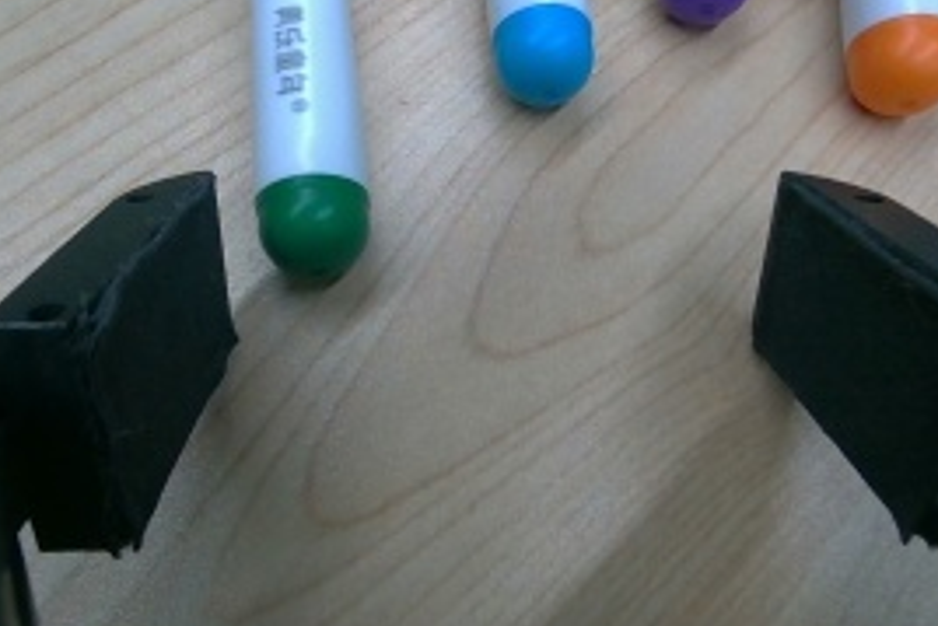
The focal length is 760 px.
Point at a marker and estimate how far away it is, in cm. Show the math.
Pixel: (306, 103)
Edge pixels: (252, 57), (350, 54)
Size in pixels = √((350 - 252)² + (57 - 54)²) = 98 px
True size ≈ 1.4 cm
Depth = focal length · true size / size in pixels = 760 · 1.4 / 98 = 10.9 cm
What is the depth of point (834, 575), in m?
0.091
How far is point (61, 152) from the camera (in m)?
0.114
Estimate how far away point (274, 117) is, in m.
0.103
